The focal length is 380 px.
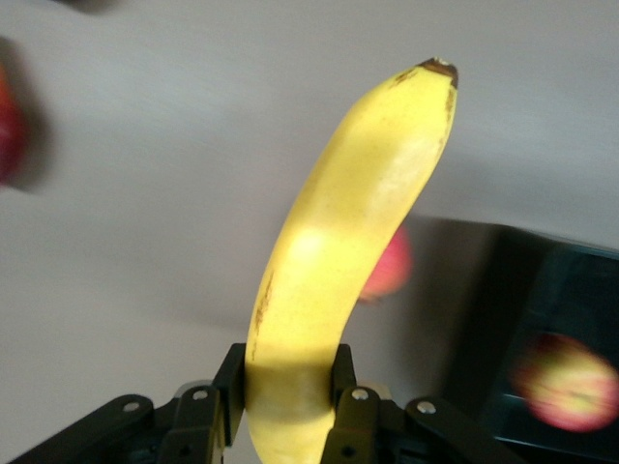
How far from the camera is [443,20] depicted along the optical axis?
11.44 inches

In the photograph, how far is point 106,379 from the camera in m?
0.377

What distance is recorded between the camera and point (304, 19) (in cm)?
29.1

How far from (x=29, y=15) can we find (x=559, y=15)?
0.413m

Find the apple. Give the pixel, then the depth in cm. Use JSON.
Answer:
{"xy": [566, 389], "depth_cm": 29.9}

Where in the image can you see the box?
(551, 289)

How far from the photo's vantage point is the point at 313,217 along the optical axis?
0.125m

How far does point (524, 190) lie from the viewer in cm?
32.4

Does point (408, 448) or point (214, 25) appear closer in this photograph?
point (408, 448)

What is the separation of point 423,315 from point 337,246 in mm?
262

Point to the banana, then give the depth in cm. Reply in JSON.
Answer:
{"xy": [339, 250], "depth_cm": 12.4}

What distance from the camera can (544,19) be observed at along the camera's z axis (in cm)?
29.0

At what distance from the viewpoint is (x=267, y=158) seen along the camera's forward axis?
1.048ft

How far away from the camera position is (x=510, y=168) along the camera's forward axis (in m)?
0.320

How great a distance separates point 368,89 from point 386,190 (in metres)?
0.214

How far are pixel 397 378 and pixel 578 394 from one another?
0.150 m

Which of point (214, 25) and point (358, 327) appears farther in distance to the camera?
point (358, 327)

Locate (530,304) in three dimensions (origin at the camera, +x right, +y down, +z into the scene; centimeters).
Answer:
(14.9, 4.7, 25.4)

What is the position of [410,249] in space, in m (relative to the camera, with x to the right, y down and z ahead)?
(0.089, 0.012, 0.339)

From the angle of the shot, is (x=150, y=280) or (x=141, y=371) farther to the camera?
(x=141, y=371)
